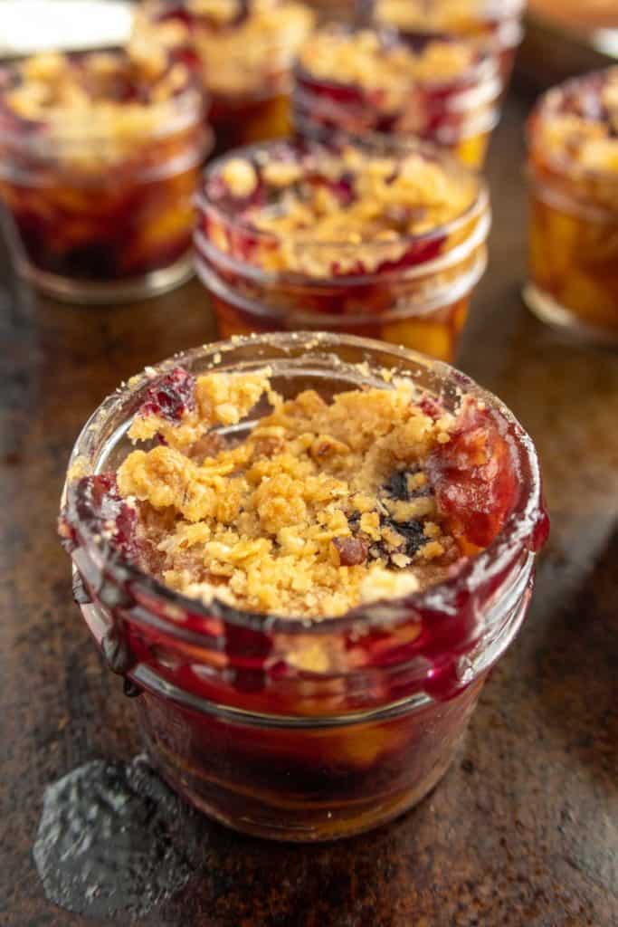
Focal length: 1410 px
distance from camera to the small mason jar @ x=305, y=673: 7.9 inches
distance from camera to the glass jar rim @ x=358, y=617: 7.8 inches
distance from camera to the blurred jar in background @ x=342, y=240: 12.3 inches
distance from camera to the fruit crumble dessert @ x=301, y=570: 8.8 inches
